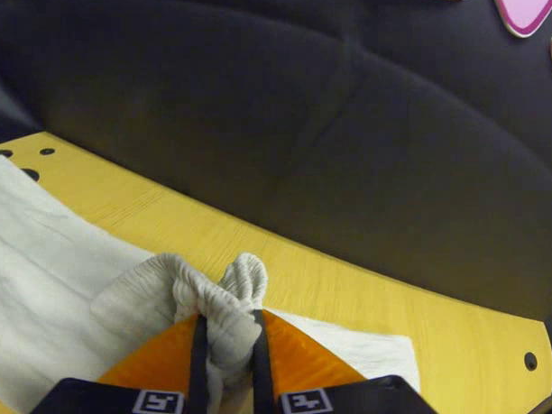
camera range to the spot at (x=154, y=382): 7.3 cm
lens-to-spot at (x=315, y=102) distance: 24.2 cm
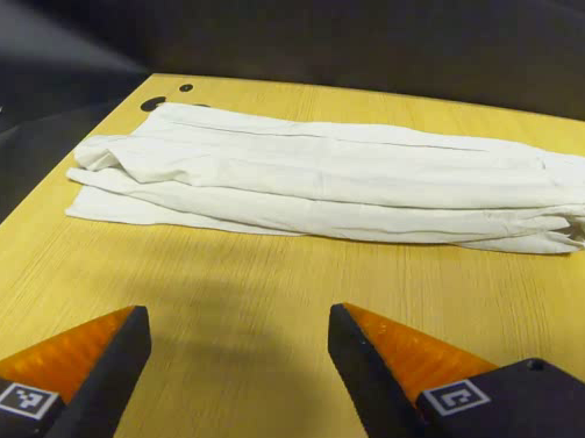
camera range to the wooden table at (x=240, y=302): 30.7 cm
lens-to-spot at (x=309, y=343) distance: 28.4 cm
